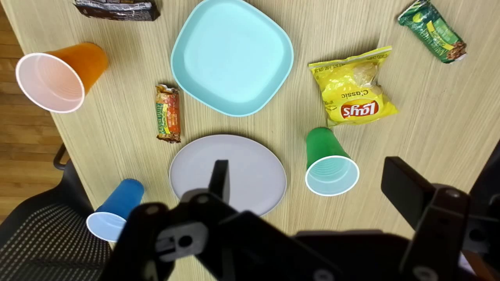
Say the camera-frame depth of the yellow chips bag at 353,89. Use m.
0.478 metres
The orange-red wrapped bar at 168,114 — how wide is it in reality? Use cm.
4.3 centimetres
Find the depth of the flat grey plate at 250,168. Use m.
0.635 metres
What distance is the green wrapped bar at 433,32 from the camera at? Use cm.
45.2 centimetres
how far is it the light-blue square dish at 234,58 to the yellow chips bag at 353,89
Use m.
0.210 metres
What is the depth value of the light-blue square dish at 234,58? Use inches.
19.8 inches
